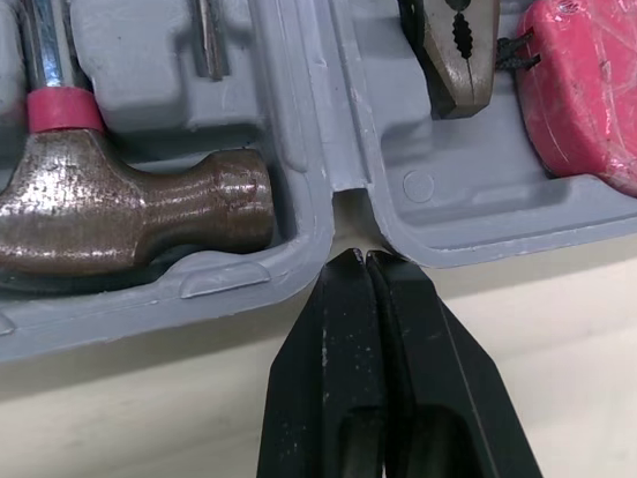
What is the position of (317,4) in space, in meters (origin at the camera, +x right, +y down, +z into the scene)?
(0.000, -0.051, 0.095)

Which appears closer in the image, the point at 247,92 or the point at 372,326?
the point at 372,326

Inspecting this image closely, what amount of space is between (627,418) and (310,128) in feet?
0.387

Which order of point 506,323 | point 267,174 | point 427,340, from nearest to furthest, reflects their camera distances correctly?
point 427,340
point 267,174
point 506,323

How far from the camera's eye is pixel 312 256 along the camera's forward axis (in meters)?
0.090

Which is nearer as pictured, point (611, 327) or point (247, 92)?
point (247, 92)

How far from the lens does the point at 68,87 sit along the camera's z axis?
8.5 centimetres

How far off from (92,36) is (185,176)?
33mm

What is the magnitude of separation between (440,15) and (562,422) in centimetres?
10.9

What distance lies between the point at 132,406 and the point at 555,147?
0.383 ft

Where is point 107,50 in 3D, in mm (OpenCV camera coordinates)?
(-41, -37, 87)

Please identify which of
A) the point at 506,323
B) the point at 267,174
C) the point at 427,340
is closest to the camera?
the point at 427,340

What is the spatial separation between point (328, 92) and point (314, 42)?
11mm

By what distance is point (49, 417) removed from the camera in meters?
0.093

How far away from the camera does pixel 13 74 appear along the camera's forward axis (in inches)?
3.26

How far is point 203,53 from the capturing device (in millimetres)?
92

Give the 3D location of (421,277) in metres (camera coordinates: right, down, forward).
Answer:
(0.019, 0.007, 0.084)

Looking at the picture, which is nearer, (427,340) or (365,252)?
(427,340)

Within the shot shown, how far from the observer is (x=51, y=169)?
80mm

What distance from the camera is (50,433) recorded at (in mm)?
93

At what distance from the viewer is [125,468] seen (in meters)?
0.096

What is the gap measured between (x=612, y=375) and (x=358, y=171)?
0.310 feet

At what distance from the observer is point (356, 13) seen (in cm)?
10.0
